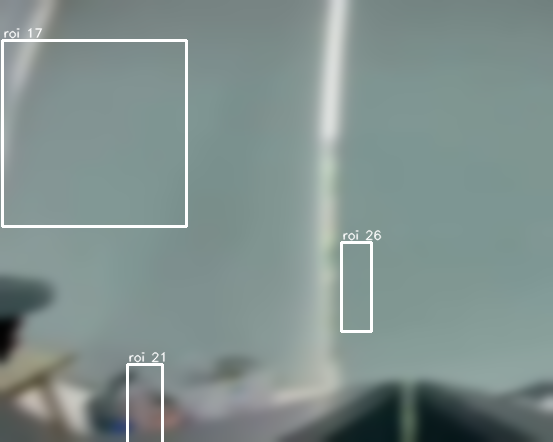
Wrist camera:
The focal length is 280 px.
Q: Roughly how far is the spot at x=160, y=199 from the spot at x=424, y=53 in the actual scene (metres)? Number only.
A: 1.066
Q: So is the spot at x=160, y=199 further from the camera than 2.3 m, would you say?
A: no
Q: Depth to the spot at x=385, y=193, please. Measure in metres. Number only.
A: 0.865
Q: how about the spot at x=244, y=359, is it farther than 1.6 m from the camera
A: no
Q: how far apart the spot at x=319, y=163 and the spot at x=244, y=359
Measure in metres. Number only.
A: 0.746
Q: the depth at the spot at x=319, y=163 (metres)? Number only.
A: 0.971
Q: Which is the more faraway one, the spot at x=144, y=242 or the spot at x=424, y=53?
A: spot at x=144, y=242
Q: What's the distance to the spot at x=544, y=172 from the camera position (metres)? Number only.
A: 0.694
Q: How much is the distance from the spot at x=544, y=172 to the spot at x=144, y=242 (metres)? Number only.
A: 1.497
